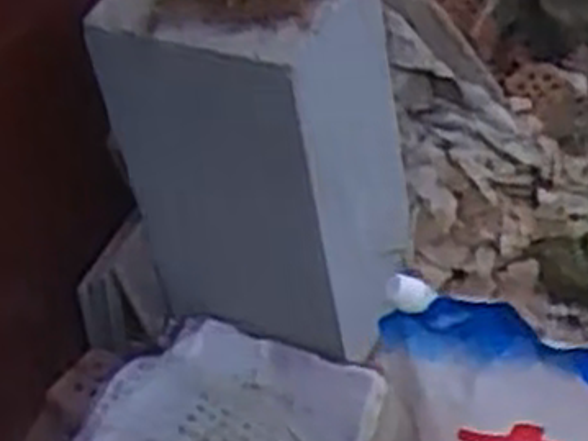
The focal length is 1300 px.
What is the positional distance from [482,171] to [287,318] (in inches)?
16.91

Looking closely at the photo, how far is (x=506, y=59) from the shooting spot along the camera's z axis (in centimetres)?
229.6

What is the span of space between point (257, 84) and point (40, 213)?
406 mm

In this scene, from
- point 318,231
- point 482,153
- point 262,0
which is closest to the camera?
point 262,0

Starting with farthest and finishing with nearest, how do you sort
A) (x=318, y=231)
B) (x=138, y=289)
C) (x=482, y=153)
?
(x=482, y=153) → (x=138, y=289) → (x=318, y=231)

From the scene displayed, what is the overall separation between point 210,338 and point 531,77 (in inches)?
28.02

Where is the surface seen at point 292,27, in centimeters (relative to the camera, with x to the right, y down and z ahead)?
(-0.2, -22.4, 150.9)

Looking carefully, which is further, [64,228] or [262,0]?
[64,228]

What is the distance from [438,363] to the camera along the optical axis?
99.4 cm

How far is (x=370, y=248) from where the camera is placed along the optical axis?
175.4 centimetres

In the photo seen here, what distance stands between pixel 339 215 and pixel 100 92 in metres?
0.343

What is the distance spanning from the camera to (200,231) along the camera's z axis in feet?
5.696

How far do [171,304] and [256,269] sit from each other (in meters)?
0.158

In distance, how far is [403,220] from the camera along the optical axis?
177.4 cm

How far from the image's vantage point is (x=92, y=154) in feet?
5.580

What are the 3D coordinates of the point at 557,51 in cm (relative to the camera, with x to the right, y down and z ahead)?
(50.1, -32.2, 243.8)

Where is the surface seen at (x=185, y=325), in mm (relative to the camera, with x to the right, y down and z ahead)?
(-152, 148, 1849)

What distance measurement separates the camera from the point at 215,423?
1.771 meters

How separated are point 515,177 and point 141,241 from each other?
1.996ft

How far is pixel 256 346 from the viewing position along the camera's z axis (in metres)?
1.831

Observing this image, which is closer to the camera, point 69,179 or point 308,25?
point 308,25

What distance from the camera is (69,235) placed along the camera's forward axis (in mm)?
1752

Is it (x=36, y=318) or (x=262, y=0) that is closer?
(x=262, y=0)
